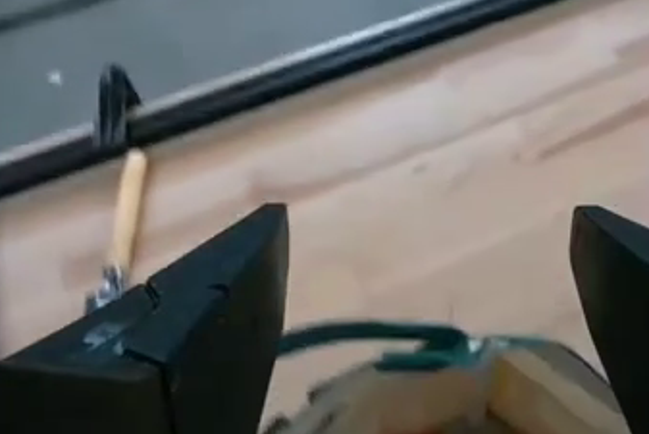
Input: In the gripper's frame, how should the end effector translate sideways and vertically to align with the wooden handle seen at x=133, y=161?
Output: 18.9cm to the left; 12.8cm down
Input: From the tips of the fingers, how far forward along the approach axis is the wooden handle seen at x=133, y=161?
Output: 33.3cm
